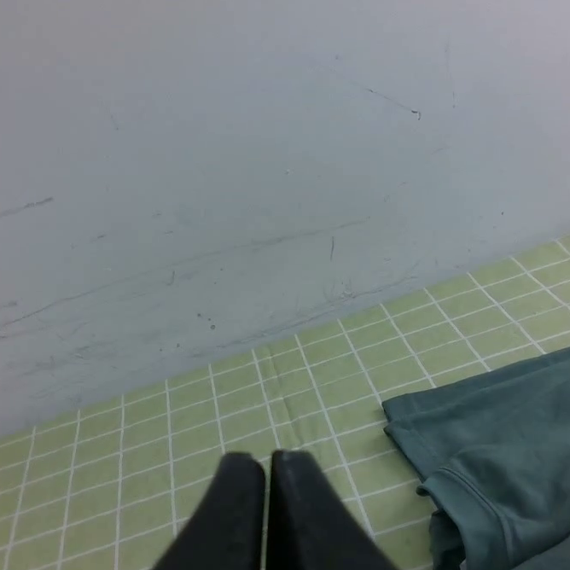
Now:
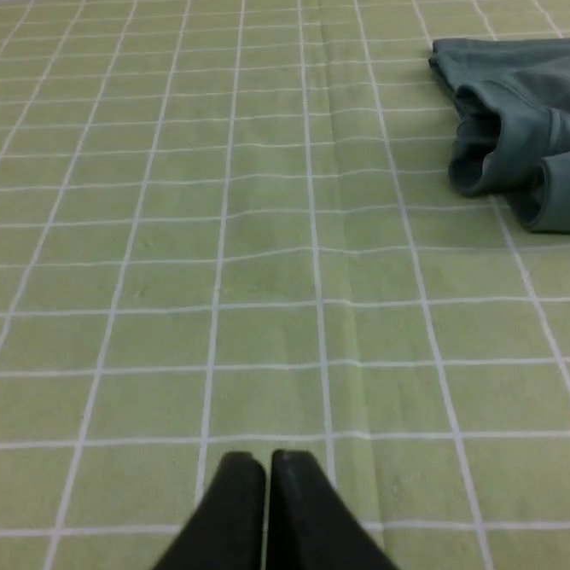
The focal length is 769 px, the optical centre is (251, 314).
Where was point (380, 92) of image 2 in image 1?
[352, 474]
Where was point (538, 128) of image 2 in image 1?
[493, 540]
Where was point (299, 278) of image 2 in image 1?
out of view
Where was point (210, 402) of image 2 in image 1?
out of view
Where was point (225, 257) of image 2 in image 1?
out of view
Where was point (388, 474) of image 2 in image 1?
out of view
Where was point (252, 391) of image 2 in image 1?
out of view
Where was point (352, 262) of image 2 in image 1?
out of view
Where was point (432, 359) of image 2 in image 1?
out of view
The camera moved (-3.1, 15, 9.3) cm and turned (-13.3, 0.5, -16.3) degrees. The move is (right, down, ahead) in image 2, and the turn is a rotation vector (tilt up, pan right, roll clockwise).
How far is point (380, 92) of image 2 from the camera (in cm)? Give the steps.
In image 1: (352, 474)
Lens distortion: small
Corrected for the turn = (352, 474) rotated by (13.3, -0.5, 16.3) degrees = (320, 316)
Disparity in y = 316 - 92 = 224 px
Pixels from centre = 316 - 314 = 2 px
Depth = (focal length · move down - pixels from centre · move ahead) / disparity = (769 · 15 - 2 · 9.3) / 224 = (11535 - 18.6) / 224 = 11516.4 / 224 = 51.4 cm
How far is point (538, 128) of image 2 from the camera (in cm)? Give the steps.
In image 1: (493, 540)
Lens distortion: small
Corrected for the turn = (493, 540) rotated by (13.3, -0.5, 16.3) degrees = (429, 411)
Disparity in y = 411 - 128 = 283 px
Pixels from centre = 411 - 314 = 97 px
Depth = (focal length · move down - pixels from centre · move ahead) / disparity = (769 · 15 - 97 · 9.3) / 283 = (11535 - 902.1) / 283 = 10632.9 / 283 = 37.6 cm
